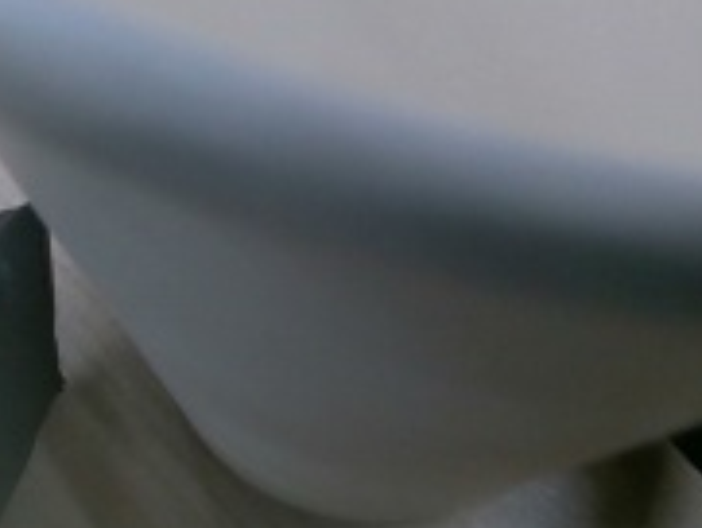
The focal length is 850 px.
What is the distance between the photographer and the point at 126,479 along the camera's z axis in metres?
0.102

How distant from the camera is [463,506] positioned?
0.093 meters

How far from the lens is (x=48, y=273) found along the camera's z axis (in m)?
0.086

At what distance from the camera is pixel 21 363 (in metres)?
0.081

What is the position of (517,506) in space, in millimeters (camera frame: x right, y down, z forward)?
(18, 27, 97)

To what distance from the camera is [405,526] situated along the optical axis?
9.7 cm

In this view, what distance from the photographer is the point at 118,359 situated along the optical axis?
4.17 inches

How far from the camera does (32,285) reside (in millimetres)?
83

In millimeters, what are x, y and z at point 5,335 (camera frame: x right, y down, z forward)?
(-32, 7, 77)

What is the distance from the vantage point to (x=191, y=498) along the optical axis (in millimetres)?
102

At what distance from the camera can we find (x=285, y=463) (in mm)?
88

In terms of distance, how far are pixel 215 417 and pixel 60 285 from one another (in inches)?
0.94

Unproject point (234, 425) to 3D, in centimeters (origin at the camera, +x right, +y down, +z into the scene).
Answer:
(-1.2, 1.7, 8.9)
